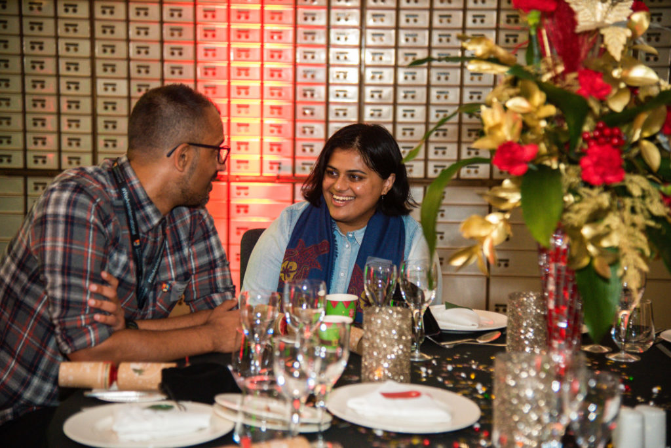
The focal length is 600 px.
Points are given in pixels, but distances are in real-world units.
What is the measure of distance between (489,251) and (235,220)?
3.27 m

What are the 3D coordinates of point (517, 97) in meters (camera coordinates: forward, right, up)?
(1.11, 0.34, 0.24)

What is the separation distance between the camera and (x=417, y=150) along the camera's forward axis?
1.18 m

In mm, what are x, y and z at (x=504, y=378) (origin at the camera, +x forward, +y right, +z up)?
(855, 243, -223)

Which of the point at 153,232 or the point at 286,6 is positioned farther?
the point at 286,6

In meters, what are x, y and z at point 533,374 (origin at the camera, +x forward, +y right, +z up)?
(0.83, 0.27, -0.21)

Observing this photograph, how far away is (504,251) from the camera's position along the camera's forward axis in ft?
14.1

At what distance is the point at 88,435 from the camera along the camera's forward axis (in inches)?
35.5

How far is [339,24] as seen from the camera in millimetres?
4148

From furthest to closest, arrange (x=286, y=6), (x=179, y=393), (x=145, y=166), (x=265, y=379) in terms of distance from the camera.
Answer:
(x=286, y=6)
(x=145, y=166)
(x=179, y=393)
(x=265, y=379)

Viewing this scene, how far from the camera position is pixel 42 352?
1478 mm

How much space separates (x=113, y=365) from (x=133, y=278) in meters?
0.60

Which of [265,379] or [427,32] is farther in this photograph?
[427,32]

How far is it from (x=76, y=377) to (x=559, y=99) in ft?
3.26

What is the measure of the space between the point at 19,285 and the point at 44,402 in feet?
0.98

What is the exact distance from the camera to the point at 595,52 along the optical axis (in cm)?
117

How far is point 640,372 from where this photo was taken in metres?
1.35

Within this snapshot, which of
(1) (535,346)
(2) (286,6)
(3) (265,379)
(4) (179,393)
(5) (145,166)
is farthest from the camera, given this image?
(2) (286,6)

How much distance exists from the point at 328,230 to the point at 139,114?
958mm

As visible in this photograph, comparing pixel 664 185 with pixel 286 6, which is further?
pixel 286 6

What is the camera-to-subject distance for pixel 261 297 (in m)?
1.26

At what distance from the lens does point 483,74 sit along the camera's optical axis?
4.20m

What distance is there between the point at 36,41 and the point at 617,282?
4185 millimetres
